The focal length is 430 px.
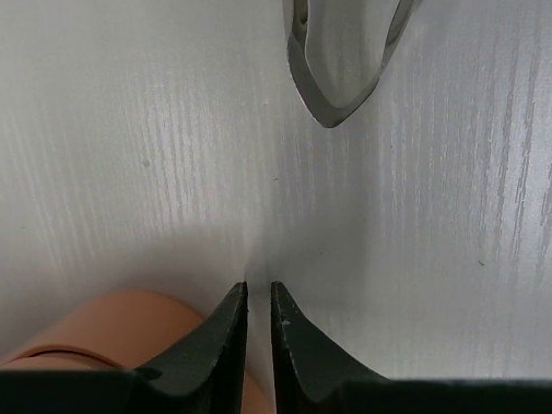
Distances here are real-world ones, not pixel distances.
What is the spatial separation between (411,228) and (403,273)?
0.015m

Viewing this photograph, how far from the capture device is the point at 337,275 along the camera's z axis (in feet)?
0.461

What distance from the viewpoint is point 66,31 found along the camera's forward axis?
136 millimetres

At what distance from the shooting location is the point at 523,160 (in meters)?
0.114

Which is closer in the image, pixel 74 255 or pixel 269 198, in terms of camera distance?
pixel 269 198

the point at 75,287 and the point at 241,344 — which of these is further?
the point at 75,287

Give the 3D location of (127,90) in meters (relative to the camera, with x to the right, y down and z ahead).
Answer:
(-0.047, -0.037, 0.137)

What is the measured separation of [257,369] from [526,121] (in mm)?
122

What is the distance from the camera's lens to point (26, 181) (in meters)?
0.161

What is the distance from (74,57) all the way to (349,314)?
0.123 metres

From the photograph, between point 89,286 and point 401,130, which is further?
point 89,286

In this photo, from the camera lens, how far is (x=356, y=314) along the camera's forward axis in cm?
14.3

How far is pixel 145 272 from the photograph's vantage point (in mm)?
161

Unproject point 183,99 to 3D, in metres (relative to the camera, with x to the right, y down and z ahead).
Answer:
(-0.029, -0.033, 0.134)

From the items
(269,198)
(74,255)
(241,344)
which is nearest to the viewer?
(241,344)

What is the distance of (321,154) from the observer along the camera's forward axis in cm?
12.8

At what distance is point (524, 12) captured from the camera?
0.340 feet

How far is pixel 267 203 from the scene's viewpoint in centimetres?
13.8

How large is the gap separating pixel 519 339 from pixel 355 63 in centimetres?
9.7

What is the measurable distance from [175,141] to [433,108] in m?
0.078

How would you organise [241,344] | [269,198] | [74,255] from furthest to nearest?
[74,255] > [269,198] > [241,344]

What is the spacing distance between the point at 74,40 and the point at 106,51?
0.012 m

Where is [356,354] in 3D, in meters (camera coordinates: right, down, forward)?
(0.029, 0.052, 0.149)
